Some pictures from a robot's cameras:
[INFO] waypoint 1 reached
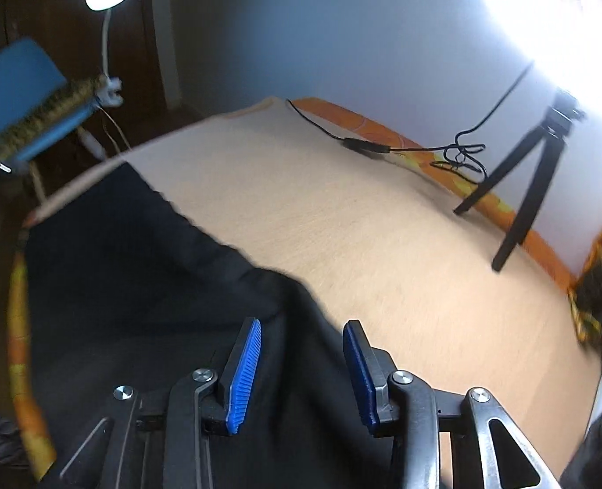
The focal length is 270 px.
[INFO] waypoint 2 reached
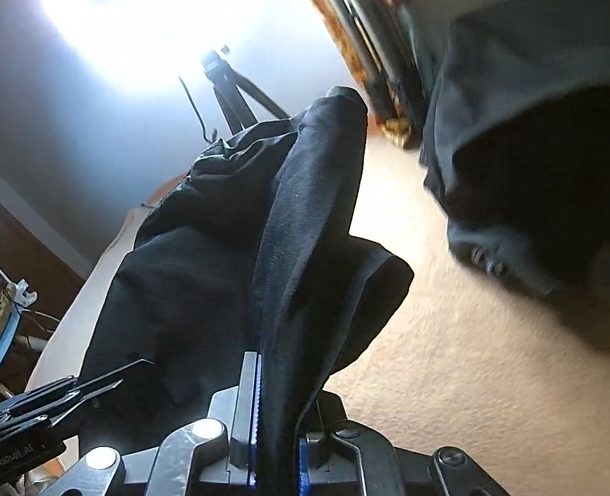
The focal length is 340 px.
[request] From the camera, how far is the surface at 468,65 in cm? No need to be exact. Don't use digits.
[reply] Twenty-two centimetres
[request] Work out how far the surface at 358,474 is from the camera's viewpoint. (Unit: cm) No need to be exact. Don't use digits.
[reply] Six centimetres
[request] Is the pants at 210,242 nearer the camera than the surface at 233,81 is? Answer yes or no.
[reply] Yes
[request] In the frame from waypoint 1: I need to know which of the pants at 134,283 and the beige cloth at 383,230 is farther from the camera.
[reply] The beige cloth
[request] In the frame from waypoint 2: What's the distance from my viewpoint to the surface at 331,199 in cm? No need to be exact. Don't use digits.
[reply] Eleven centimetres
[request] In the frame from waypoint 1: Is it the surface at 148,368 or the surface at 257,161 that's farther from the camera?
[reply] The surface at 257,161
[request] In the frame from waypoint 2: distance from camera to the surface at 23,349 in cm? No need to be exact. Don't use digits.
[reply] Eighty centimetres
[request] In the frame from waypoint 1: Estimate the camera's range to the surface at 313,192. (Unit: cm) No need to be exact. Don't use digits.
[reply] Thirty centimetres
